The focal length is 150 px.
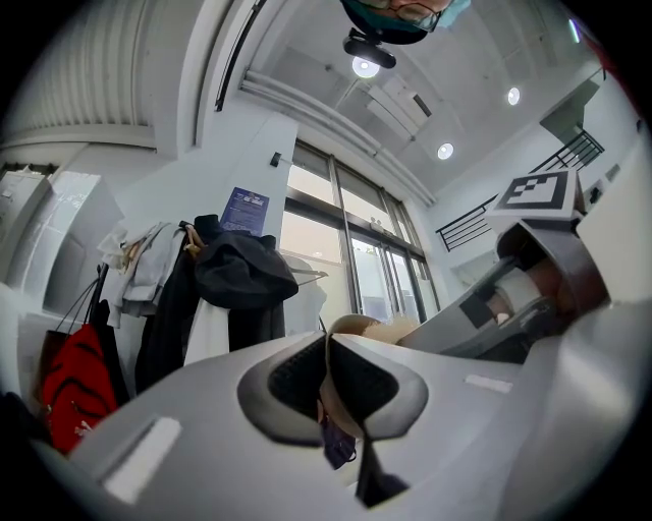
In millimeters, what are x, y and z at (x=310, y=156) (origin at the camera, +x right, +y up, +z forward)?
(-285, 2106, 2796)

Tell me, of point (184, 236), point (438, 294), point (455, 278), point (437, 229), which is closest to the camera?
point (184, 236)

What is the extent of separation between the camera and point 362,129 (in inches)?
108.57

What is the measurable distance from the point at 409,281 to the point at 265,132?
3394 mm

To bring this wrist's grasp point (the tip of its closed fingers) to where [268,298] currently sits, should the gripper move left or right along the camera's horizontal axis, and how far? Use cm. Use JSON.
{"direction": "left", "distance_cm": 20.5}

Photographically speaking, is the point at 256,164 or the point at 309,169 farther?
the point at 309,169

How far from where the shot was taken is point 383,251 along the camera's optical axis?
8.321ft

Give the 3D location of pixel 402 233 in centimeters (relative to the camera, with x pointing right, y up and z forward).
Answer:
(193.6, 60.6, 348.2)

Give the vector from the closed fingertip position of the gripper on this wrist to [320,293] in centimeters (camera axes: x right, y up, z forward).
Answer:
(-2.9, -14.4, 72.0)

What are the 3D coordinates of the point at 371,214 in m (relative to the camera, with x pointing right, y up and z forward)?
(0.974, 0.909, 3.007)

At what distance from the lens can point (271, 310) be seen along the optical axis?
1.770ft

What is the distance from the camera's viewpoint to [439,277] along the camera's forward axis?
10.312ft

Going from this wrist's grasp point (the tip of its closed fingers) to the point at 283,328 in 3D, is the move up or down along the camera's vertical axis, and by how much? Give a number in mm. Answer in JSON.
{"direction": "down", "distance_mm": 207}

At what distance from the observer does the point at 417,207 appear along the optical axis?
4.341m

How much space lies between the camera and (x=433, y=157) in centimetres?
367.0

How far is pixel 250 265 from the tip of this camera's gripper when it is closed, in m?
0.443

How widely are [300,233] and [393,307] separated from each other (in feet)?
5.517

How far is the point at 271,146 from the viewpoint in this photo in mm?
1594

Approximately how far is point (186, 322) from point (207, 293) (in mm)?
113

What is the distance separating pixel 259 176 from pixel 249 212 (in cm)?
46.9

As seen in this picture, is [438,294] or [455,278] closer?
[438,294]

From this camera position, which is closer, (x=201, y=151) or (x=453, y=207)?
(x=201, y=151)

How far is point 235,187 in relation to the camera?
1.091 meters

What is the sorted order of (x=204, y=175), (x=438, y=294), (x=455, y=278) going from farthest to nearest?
(x=455, y=278)
(x=438, y=294)
(x=204, y=175)

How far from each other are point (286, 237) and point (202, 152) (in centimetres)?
124.0

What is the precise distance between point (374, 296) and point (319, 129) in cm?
340.4

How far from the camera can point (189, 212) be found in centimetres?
81.5
